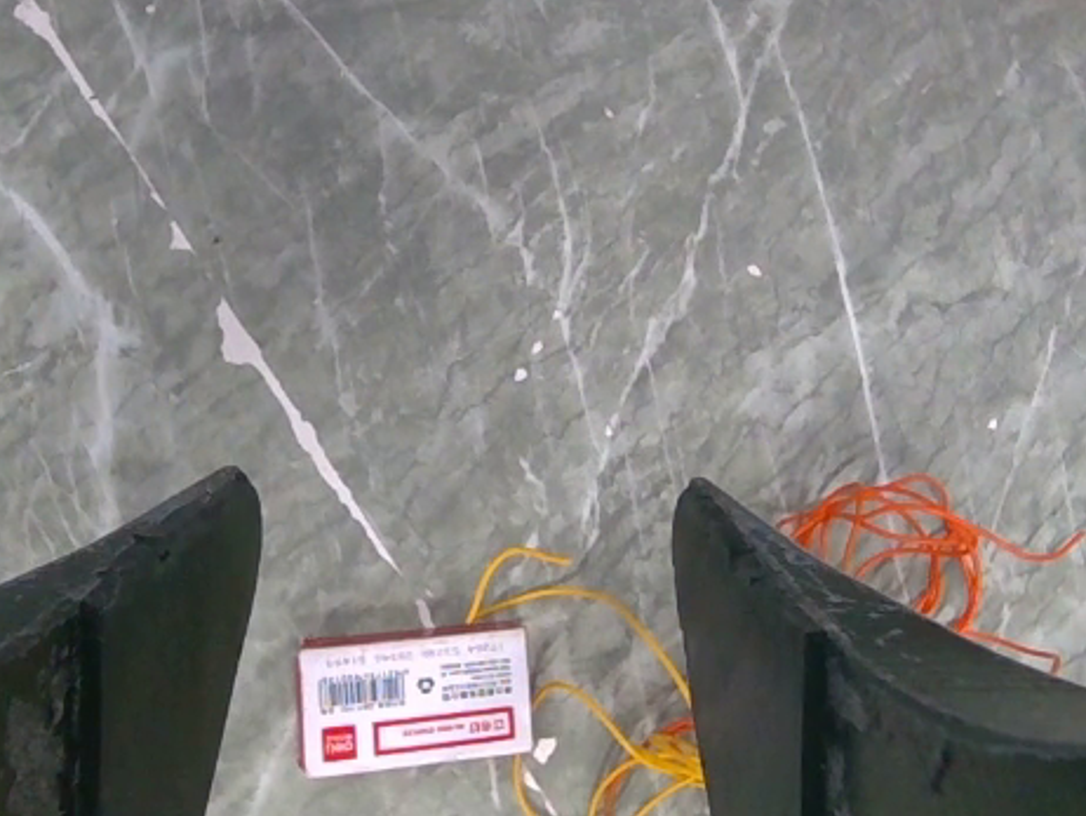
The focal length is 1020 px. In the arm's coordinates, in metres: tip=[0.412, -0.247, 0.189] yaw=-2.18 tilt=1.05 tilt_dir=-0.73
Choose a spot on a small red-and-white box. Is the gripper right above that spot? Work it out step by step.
Small red-and-white box: at (414, 697)
Where the gripper would land: (372, 513)
Gap right in the image ≈ 0.013 m
Gap up in the image ≈ -0.054 m
Image right, in the arm's axes = (cos(yaw), sin(yaw)) = (cos(-2.18), sin(-2.18)) = (-0.572, -0.820)
Image up, in the arm's axes = (-sin(yaw), cos(yaw)) = (0.820, -0.572)
Move = gap right × image right + gap up × image up = 0.013 × (-0.572, -0.820) + (-0.054) × (0.820, -0.572) = (-0.052, 0.020) m
Target = tip + move = (0.412, -0.247) + (-0.052, 0.020) = (0.360, -0.227) m
Distance to move = √((-0.052)² + 0.020²) = 0.056 m
Lined up (within 0.02 m)? 0.056 ≥ 0.02, so no
